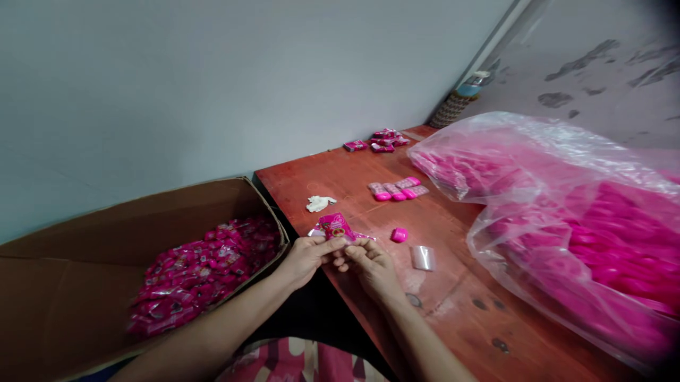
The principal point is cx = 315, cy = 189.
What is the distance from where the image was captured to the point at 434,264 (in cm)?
31.7

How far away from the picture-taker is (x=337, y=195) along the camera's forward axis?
44.1 centimetres

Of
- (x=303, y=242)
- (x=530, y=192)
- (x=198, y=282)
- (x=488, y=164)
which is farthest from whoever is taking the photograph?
(x=198, y=282)

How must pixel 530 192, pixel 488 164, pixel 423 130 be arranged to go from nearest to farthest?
pixel 530 192
pixel 488 164
pixel 423 130

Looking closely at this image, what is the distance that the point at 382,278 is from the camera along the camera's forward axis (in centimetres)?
23.3

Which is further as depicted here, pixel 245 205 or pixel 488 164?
pixel 245 205

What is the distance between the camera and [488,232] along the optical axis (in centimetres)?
35.6

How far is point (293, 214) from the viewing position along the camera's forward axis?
397 mm

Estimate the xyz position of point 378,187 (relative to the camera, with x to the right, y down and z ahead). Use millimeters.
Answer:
(172, -9, 453)

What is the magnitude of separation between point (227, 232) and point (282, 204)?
0.364 m

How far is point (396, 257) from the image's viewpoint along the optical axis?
326 mm

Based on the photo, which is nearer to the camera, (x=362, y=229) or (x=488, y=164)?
(x=362, y=229)

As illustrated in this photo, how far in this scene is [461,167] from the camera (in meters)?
0.445

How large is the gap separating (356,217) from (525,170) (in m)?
0.352

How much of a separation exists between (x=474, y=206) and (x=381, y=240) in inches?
11.47

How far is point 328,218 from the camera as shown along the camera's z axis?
28.4 centimetres

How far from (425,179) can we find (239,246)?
2.278 ft

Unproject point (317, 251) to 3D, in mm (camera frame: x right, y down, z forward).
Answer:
(2, 123, 249)

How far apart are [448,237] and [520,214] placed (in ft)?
0.504

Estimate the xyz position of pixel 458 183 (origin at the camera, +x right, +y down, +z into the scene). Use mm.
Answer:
(370, -21, 428)

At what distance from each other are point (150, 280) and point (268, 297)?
68.4cm

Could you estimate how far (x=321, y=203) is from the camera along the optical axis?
0.411 metres

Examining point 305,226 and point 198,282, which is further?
point 198,282
